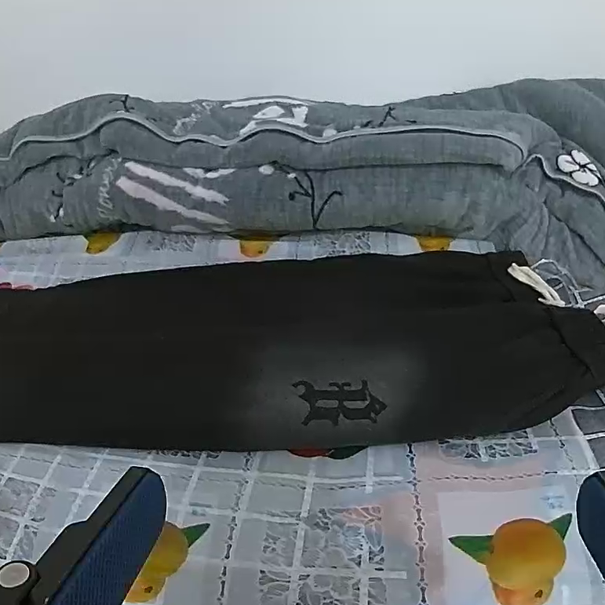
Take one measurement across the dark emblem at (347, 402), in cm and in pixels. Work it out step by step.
True size ≈ 6.0 cm
Opposite edges: (306, 403), (385, 402)
Size in pixels = sqrt((385 - 306)^2 + (403 - 402)^2) = 79 px
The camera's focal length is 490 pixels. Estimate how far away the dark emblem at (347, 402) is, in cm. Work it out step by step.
Depth = focal length * true size / size in pixels = 490 * 6.0 / 79 = 37.2 cm
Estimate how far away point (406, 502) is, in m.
0.313
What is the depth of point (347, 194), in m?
0.601
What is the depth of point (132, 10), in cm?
71.9
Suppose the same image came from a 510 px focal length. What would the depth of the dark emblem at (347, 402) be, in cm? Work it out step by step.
Depth = focal length * true size / size in pixels = 510 * 6.0 / 79 = 38.7 cm
